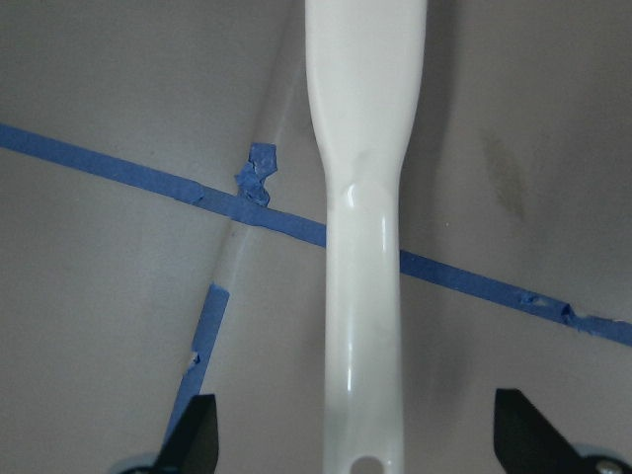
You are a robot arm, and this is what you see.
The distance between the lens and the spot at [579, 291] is 20.8 cm.
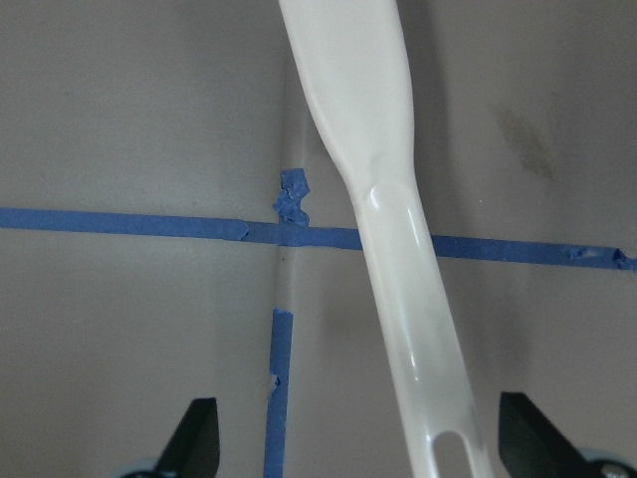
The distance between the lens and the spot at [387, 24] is 15.6 cm.
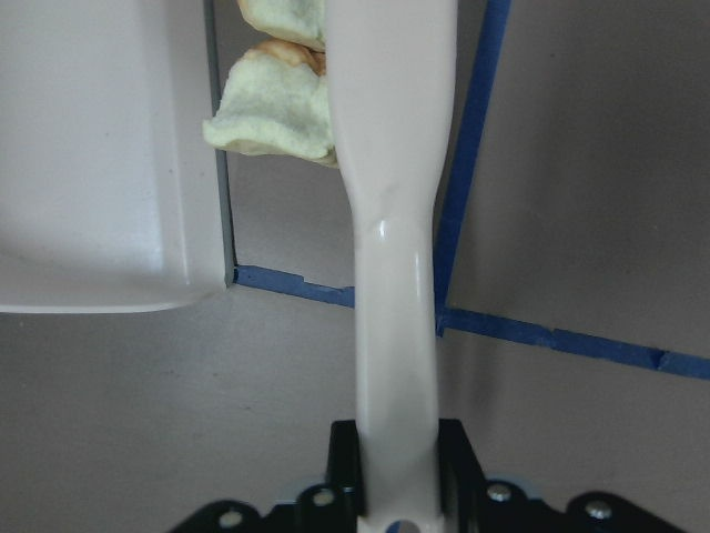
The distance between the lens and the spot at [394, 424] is 14.3 cm.
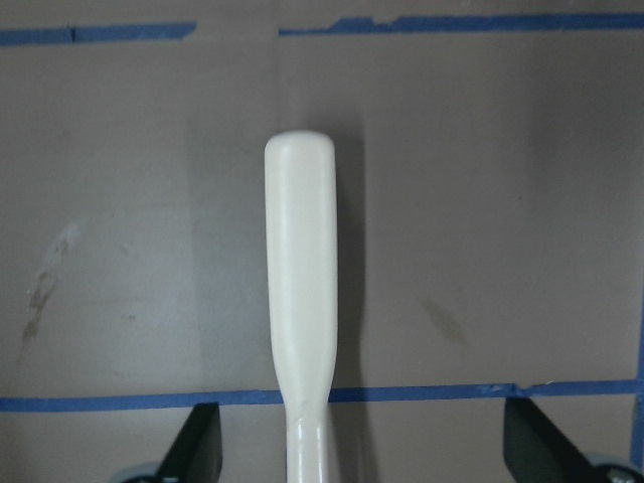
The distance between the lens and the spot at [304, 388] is 27.7 cm.
